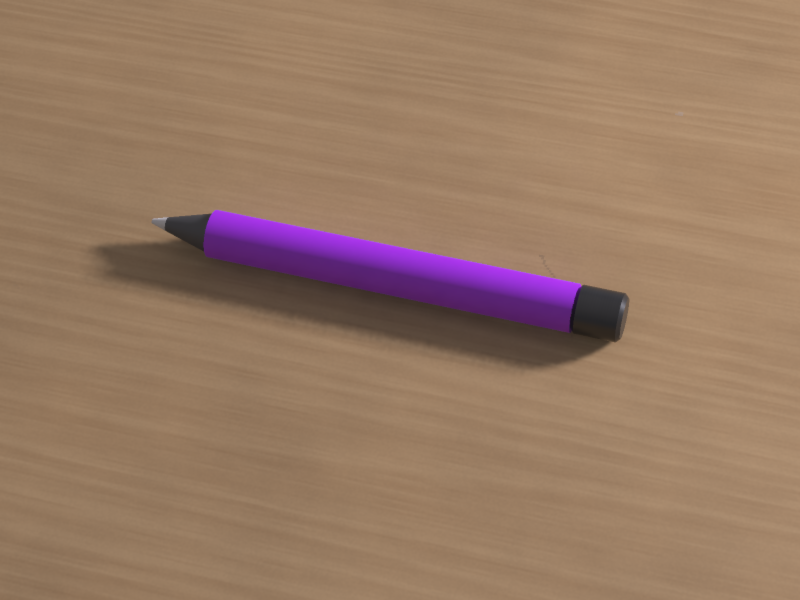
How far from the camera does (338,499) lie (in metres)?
0.469

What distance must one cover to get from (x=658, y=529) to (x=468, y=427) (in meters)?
0.053

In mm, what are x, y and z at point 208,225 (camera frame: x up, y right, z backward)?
(19, -49, -504)

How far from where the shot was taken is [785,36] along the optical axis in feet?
1.795

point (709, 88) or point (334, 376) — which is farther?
point (709, 88)

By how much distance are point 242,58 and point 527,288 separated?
12.1 centimetres

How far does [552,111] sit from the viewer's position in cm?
53.6

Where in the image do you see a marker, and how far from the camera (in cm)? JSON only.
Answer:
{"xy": [405, 273], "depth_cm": 49.3}

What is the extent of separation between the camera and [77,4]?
1.871 feet

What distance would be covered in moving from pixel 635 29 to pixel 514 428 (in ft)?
0.445

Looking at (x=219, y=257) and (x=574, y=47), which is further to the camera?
(x=574, y=47)

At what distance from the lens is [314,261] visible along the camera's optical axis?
49.8 centimetres

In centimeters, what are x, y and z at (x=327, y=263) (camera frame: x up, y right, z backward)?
(0.9, -1.8, -49.7)

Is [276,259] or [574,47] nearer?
[276,259]

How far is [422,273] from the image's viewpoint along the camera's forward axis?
0.492 metres

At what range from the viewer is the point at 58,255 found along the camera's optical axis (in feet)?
1.695

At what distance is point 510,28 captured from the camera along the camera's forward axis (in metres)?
0.555

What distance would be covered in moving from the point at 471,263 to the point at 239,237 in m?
0.060
